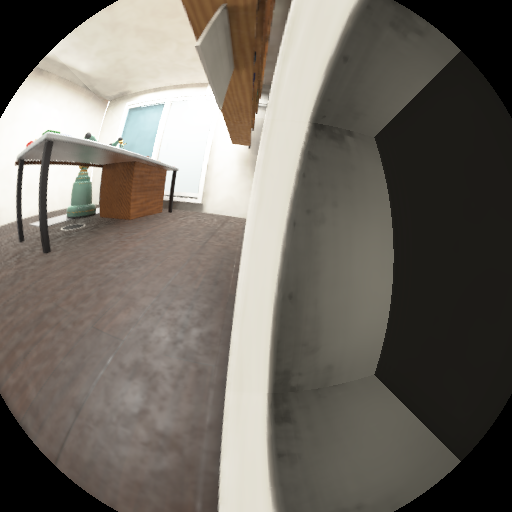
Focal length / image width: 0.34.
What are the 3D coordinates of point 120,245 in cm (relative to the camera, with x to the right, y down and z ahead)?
(-91.1, -7.1, 93.1)

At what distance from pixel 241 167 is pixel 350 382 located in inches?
131.73

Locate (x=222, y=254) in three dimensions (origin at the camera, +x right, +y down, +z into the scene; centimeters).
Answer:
(-21.7, -1.0, 112.3)

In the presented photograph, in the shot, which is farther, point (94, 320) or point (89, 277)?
point (89, 277)

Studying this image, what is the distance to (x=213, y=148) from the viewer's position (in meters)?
2.79

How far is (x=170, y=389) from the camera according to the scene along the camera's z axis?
262 millimetres

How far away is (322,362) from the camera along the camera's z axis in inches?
3.90

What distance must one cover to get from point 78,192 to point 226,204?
8.294 ft

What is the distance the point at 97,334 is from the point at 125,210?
1904mm

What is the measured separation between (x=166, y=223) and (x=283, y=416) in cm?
201.6

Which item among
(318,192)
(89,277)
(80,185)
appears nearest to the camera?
(318,192)

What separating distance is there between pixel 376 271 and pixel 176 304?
607 millimetres

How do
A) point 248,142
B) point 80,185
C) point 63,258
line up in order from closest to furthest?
1. point 63,258
2. point 80,185
3. point 248,142

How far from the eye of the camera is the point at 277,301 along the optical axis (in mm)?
257

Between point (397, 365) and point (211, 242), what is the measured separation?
1.37 meters

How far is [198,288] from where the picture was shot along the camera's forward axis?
2.237 feet

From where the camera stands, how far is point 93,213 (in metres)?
1.60

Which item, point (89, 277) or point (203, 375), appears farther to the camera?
point (89, 277)

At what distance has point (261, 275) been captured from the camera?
1.29 inches

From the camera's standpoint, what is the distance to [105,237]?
3.317 feet

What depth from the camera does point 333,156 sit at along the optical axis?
0.12 m

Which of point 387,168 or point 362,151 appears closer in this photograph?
point 387,168

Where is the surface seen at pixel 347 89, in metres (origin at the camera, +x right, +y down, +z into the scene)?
(0.079, -0.144, 0.087)
